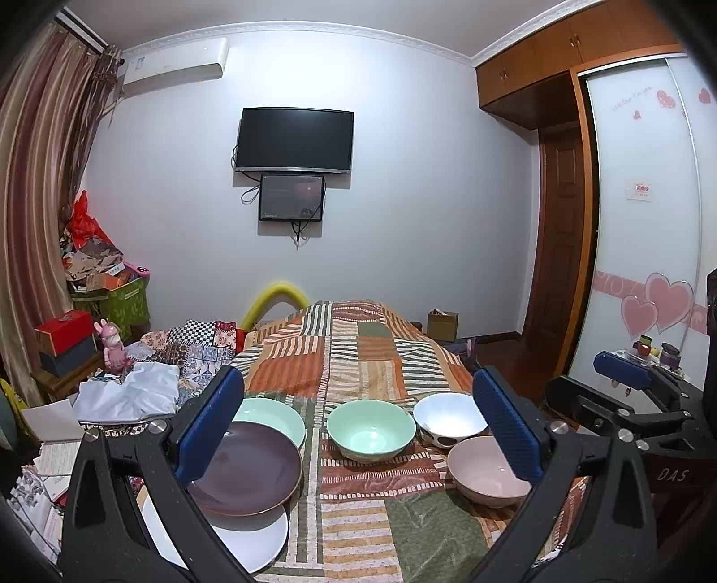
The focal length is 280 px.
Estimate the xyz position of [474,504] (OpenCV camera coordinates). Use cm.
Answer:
(15.5, 29.0, 26.4)

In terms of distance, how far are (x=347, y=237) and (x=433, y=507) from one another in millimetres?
1658

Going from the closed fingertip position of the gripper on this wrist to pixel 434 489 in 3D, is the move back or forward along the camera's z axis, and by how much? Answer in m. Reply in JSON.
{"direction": "forward", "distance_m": 0.173}

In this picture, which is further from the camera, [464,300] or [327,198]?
[464,300]

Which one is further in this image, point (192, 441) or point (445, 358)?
point (445, 358)

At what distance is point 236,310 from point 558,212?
2636 millimetres

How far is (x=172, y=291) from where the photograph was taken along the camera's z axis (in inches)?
62.27

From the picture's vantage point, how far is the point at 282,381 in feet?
1.97

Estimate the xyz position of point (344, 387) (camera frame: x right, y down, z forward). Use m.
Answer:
(-0.035, 0.233, 0.629)

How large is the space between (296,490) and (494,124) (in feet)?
8.54

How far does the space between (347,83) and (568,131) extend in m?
1.85

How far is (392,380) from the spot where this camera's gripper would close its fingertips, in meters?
0.58

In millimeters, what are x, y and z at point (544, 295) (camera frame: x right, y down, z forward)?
(1626, 49, 2034)

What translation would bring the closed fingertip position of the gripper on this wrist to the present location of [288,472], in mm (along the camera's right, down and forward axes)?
(-100, 224, 187)

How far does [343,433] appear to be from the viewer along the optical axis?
16.73 inches

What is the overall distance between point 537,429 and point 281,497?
33.9 cm

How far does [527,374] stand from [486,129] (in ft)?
6.55

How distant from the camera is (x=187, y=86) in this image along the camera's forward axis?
125.4cm

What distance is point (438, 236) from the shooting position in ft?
6.39

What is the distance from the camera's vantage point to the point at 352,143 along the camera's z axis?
5.227 feet

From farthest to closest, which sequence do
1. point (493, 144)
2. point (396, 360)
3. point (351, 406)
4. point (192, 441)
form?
point (493, 144), point (396, 360), point (351, 406), point (192, 441)

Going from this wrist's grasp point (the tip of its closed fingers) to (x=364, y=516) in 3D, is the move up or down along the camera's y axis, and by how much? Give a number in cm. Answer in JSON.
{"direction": "down", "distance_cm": 25.6}

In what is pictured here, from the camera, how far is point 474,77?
1.70 meters

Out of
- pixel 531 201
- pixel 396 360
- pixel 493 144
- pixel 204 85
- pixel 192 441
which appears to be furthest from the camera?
pixel 531 201

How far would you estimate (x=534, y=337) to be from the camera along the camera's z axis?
213.0cm

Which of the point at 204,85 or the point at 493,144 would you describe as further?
the point at 493,144

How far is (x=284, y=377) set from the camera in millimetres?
621
